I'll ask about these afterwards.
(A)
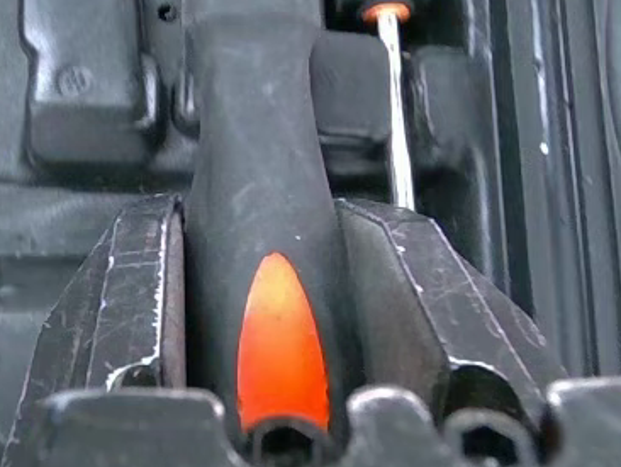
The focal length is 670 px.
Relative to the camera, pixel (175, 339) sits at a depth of 70 mm.
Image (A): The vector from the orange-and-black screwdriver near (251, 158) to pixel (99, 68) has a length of 37 mm.
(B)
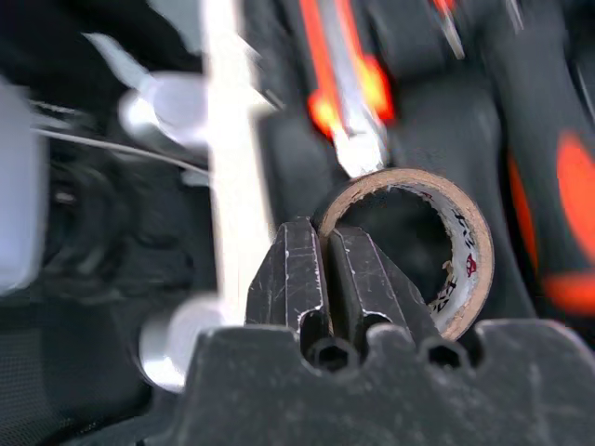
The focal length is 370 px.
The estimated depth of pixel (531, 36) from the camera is 116 mm.
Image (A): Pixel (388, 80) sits 123 mm from the camera.
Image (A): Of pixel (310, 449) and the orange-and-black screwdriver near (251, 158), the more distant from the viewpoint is the orange-and-black screwdriver near (251, 158).
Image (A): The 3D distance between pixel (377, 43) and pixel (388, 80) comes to 7 mm.
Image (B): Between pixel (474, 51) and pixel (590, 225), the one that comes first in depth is pixel (590, 225).
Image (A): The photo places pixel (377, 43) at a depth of 123 mm.
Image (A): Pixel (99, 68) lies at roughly 109 mm from the camera.
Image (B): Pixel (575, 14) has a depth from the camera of 116 mm.
